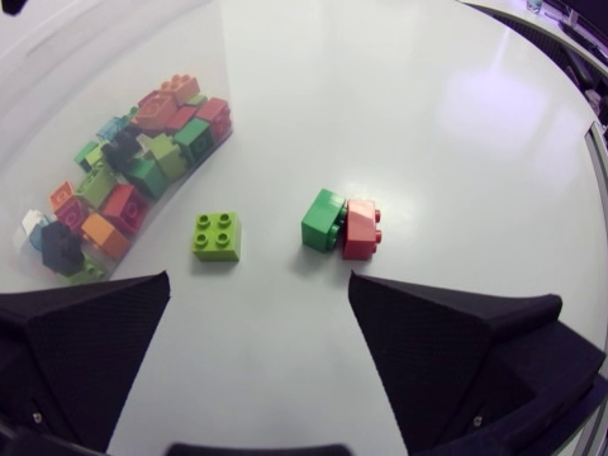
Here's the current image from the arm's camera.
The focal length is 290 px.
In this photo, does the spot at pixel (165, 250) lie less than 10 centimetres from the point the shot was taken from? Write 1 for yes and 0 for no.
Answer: 0
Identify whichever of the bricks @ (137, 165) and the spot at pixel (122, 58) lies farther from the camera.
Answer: The farther one is the bricks @ (137, 165).
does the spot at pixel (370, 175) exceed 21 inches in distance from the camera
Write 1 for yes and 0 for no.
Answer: 0
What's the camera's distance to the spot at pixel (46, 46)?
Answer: 6.9 centimetres, roughly.
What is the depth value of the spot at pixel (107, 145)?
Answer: The depth is 14.5 centimetres.
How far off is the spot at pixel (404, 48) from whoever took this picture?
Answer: 36.8 centimetres from the camera.
